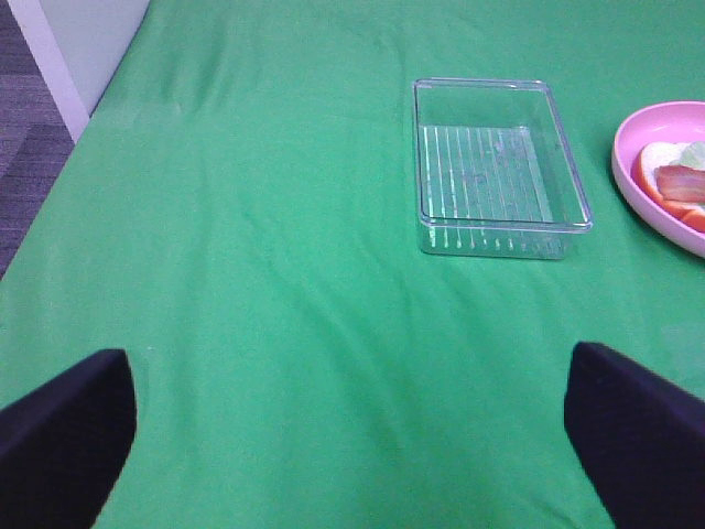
[INFO] farthest of point 208,108 and point 304,449: point 208,108
[INFO] nearer item, point 194,87 vs point 247,433: point 247,433
[INFO] depth of point 34,162 (metres): 1.59
